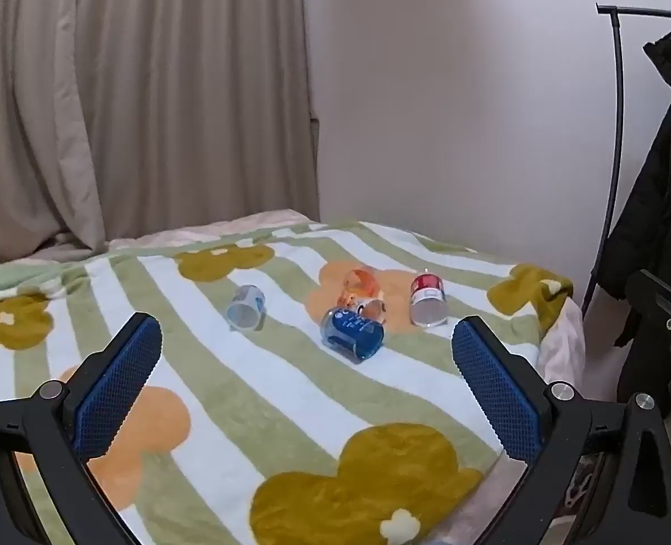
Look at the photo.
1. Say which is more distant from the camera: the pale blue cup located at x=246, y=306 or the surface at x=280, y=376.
The pale blue cup located at x=246, y=306
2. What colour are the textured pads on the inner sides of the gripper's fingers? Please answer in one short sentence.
The textured pads are dark blue.
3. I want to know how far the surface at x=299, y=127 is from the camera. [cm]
134 cm
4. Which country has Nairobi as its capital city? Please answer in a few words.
Kenya, in East Africa
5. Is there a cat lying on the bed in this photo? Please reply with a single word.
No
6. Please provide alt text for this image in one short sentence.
A robotic gripper faces several small cups resting on a striped, floral bedspread.
